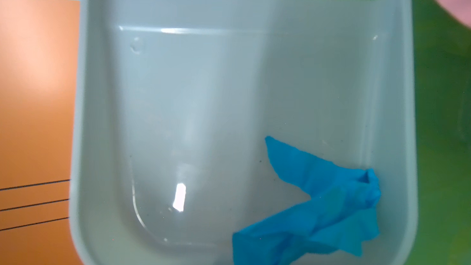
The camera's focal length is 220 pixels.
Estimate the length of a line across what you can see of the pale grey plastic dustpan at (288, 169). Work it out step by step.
Physical span ~ 12.8 cm
Edges: (72, 166), (416, 171)
Apparent span = sqrt((416 - 72)**2 + (171 - 166)**2) = 344 px
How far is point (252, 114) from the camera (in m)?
0.105
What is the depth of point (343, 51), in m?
0.103
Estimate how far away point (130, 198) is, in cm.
10.1
